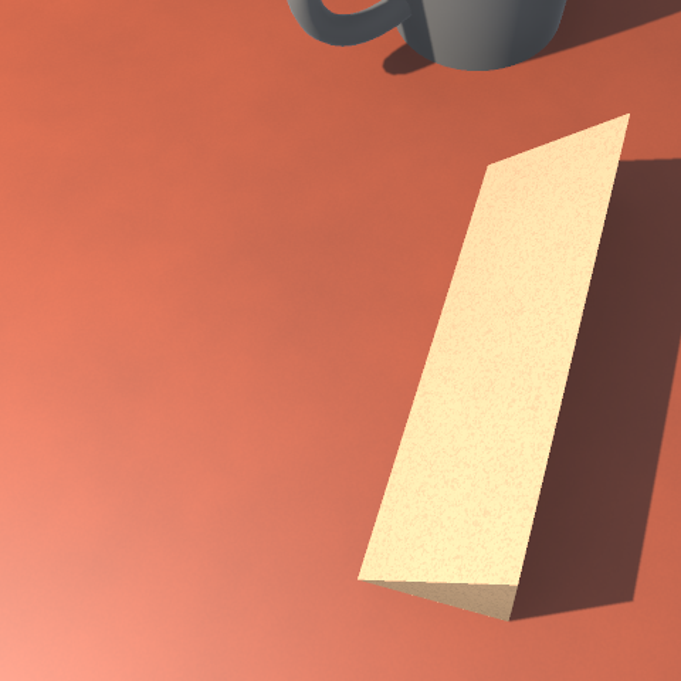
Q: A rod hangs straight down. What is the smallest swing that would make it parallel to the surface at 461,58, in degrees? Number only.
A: 7
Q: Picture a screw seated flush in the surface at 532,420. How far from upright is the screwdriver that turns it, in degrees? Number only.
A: 43
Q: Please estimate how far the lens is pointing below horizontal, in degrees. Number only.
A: 61
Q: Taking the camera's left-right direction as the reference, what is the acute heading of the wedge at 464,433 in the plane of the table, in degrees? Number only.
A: 72
